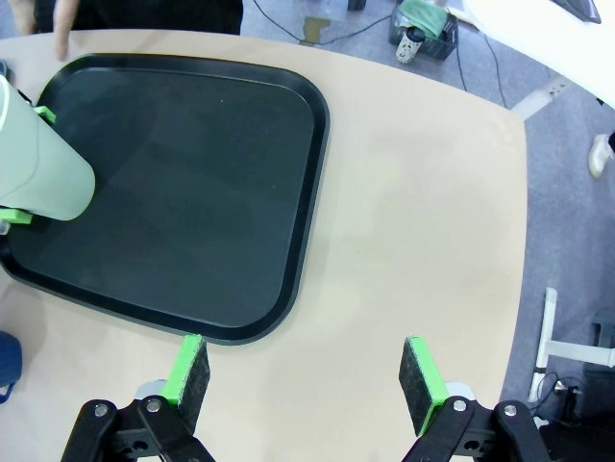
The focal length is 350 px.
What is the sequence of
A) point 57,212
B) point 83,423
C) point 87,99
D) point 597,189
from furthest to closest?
1. point 597,189
2. point 87,99
3. point 57,212
4. point 83,423

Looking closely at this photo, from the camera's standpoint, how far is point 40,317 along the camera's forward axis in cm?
28.0

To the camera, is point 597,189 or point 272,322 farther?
point 597,189

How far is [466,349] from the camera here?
1.036ft

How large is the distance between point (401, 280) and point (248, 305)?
143mm

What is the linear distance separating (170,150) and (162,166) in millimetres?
18

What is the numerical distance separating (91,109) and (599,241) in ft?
6.49

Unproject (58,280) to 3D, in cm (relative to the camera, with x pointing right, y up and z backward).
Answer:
(-25.3, -4.1, -28.5)

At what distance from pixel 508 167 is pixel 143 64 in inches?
16.87

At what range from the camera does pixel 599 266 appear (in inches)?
50.83

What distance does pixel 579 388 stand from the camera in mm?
1204

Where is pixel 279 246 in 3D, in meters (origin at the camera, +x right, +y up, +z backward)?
(-0.026, -0.006, -0.309)

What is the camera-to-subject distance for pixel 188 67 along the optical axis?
12.72 inches

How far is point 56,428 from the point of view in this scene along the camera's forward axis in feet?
0.86

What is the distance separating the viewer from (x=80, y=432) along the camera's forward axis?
71 mm

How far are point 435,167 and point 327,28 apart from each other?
4.380 ft

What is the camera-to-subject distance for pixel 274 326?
28.8 cm

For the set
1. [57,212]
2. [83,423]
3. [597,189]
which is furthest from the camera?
[597,189]

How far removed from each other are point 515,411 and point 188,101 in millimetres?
359

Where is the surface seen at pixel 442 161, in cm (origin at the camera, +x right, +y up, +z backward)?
(14.1, 8.3, -34.0)

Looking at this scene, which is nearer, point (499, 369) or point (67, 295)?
point (67, 295)

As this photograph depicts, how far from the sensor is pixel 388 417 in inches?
11.82

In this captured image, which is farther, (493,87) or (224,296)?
(493,87)
